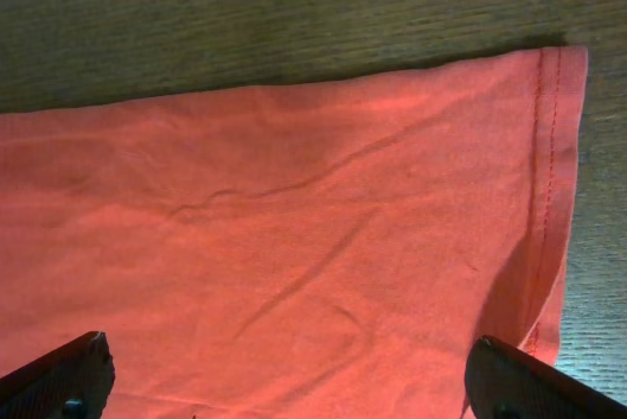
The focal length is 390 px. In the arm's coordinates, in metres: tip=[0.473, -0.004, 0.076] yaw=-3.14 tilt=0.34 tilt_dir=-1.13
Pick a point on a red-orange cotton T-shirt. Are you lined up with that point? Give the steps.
Red-orange cotton T-shirt: pixel (294, 233)
Going straight down, the gripper lands at: (317, 266)
Offset right in the picture ≈ -0.011 m
Offset up in the picture ≈ 0.015 m
Picture right, in the arm's axes = (cos(yaw), sin(yaw)) = (cos(-3.14), sin(-3.14)) = (-1.000, -0.002)
Picture up, in the arm's axes = (-sin(yaw), cos(yaw)) = (0.002, -1.000)
Move = offset right × picture right + offset up × picture up = -0.011 × (-1.000, -0.002) + 0.015 × (0.002, -1.000) = (0.011, -0.015) m
Target = tip + move = (0.473, -0.004) + (0.011, -0.015) = (0.484, -0.019) m
Length of the move = √(0.011² + (-0.015)²) = 0.019 m
Lined up (within 0.02 m)? 0.019 < 0.02, so yes
